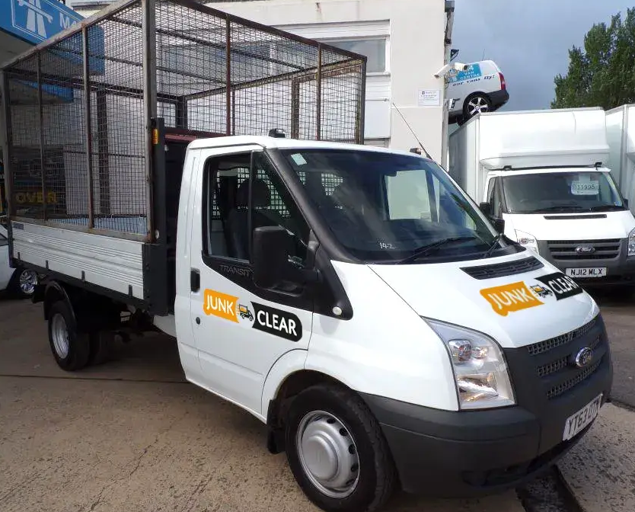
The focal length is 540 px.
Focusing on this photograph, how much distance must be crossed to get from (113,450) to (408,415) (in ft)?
7.64

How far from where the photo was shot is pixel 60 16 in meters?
8.05

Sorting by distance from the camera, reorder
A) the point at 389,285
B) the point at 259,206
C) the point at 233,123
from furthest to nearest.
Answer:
the point at 233,123
the point at 259,206
the point at 389,285

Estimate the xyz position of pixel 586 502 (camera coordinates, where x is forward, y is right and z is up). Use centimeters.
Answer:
(312, 154, -141)

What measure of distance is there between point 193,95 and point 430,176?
3.25 meters

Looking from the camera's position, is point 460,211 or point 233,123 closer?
point 460,211

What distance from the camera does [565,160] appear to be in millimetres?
8923

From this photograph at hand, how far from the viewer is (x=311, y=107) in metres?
5.71

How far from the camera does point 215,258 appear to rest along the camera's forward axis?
11.1 ft

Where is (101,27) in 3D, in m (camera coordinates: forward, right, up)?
(4.37, -1.74, 1.84)

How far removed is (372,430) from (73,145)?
3.94 m

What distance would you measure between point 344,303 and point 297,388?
2.28 ft

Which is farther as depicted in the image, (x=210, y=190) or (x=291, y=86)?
(x=291, y=86)

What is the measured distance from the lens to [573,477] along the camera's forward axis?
3.37 metres

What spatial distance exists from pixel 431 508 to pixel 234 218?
80.4 inches

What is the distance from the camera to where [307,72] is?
5834 millimetres

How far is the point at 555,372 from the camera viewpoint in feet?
8.57

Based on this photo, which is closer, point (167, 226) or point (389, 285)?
point (389, 285)

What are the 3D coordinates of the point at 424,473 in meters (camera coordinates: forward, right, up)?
(2.45, 0.48, -0.98)

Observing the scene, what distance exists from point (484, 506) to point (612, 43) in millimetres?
33204

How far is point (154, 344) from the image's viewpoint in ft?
20.9

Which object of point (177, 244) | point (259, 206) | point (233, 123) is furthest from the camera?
point (233, 123)

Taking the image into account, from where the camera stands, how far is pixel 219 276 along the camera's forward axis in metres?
3.33
